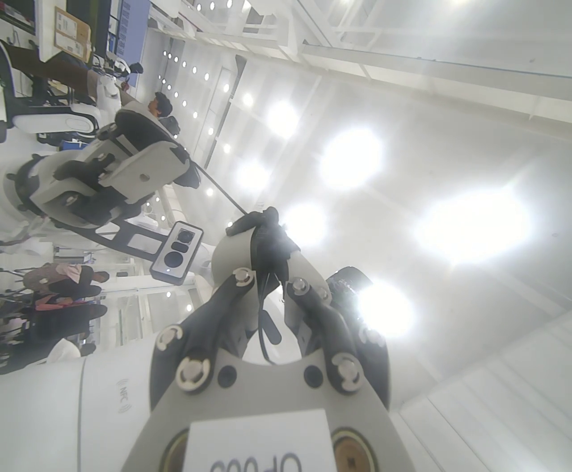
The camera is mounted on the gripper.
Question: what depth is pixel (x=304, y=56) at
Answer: I'd estimate 439.3 cm.

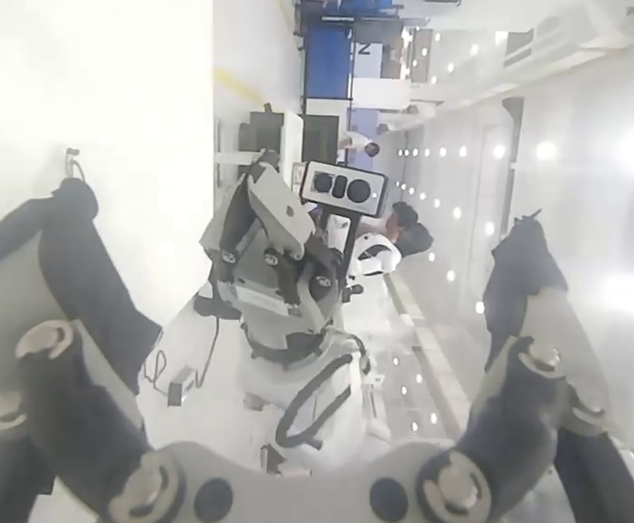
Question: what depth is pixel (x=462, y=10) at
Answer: I'd estimate 502.4 cm.

